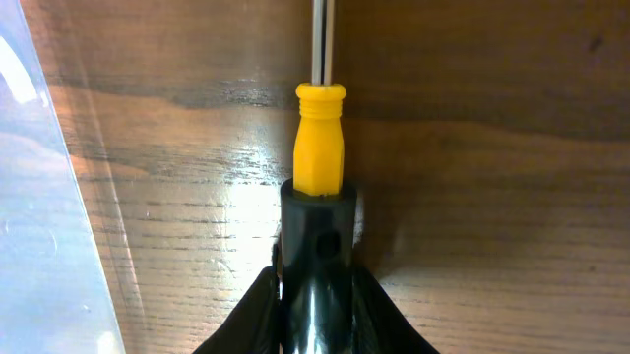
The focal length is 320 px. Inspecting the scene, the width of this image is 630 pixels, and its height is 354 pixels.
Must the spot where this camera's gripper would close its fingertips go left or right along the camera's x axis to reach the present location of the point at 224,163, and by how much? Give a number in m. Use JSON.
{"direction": "left", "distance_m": 0.024}

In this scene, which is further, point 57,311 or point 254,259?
point 57,311

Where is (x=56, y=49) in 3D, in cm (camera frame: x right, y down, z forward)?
(-6.6, -3.3, 8.2)

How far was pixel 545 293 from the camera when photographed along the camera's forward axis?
0.091 m

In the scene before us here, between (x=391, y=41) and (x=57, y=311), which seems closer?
(x=391, y=41)

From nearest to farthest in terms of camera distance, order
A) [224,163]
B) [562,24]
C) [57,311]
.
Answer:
[562,24] → [224,163] → [57,311]

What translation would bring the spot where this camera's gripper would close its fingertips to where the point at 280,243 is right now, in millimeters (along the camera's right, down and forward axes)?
(-9, -14, 2)

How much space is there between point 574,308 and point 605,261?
1.7 centimetres

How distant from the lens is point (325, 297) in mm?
77

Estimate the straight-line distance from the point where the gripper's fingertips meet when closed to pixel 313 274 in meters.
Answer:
0.022

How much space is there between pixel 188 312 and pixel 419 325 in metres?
0.080

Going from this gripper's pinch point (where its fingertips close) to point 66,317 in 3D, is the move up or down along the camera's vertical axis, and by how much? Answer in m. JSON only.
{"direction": "down", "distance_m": 0.021}

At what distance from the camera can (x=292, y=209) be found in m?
0.072

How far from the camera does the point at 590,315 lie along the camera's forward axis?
92 mm

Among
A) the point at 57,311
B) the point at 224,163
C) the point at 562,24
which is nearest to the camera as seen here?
the point at 562,24

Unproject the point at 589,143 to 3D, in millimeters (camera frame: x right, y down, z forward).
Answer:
(64, -8, 73)

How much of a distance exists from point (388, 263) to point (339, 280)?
23mm

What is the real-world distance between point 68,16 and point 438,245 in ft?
0.371

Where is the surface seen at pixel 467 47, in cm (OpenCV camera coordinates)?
(3.4, -2.8, 6.9)

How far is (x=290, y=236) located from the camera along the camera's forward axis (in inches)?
2.94

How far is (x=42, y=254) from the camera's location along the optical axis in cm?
11.2

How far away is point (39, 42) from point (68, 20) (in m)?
0.011

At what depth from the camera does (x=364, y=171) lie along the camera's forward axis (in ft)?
0.275

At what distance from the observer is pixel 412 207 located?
8.6 cm

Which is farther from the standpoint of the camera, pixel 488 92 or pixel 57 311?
pixel 57 311

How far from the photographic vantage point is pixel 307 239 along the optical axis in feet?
0.239

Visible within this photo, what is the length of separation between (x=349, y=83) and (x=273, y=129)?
2.3 centimetres
